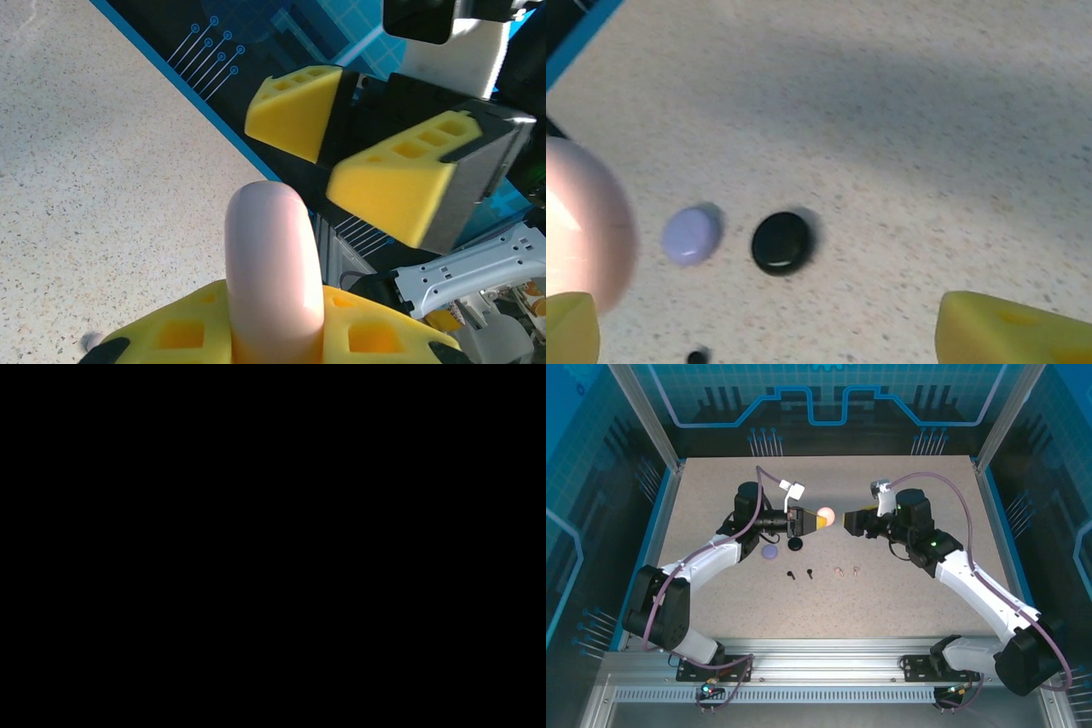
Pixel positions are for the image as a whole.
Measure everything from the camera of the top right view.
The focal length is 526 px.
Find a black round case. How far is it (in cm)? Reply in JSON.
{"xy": [782, 242], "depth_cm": 38.3}
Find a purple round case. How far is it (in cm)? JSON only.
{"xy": [690, 236], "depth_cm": 42.4}
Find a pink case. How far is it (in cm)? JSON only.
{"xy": [549, 218], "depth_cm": 11.9}
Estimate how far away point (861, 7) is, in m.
0.52
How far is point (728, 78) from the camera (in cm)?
54.5
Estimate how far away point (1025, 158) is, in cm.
35.9
